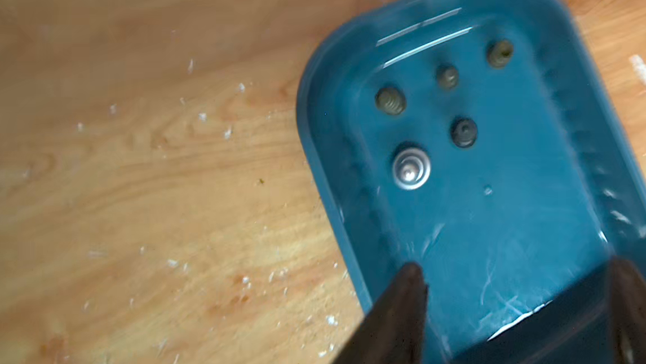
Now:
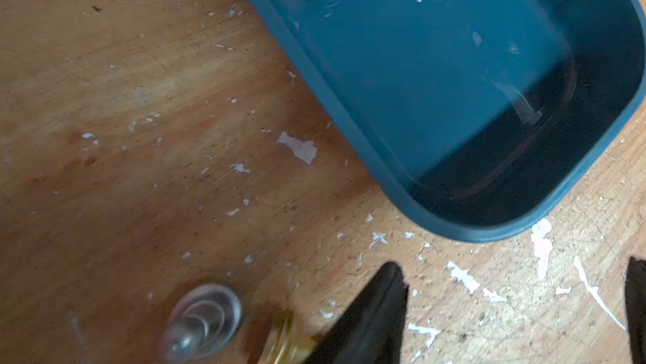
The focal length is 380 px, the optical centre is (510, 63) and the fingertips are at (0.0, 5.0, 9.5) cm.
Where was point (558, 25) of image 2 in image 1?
[606, 233]
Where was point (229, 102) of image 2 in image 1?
[332, 265]
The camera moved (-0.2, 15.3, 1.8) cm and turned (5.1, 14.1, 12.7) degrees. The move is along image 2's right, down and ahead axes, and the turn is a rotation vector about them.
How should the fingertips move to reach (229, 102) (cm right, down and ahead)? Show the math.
In image 1: (332, 265)
Lens distortion: small
Without the rotation = (332, 265) rotated by (-5.1, -14.1, -12.7) degrees = (253, 402)
Shift in y = 402 - 102 = 300 px
Pixels from centre = 402 - 63 = 339 px
Depth = (focal length · move down - pixels from centre · move ahead) / shift = (380 · 15.3 - 339 · 1.8) / 300 = (5814 - 610.2) / 300 = 5203.8 / 300 = 17.3 cm
Right of the camera = (x - centre x) · depth / focal length = (229 - 510) · 17.3 / 380 = -12.8 cm
Down from the camera = (y - centre y) · depth / focal length = (102 - 63) · 17.3 / 380 = 1.8 cm
Offset = (right, down, depth) - fingertips = (-12.8, 1.8, 17.3) - (0.0, 5.0, 9.5) = (-12.8, -3.2, 7.8) cm
Would closing now pinch that exact spot? no
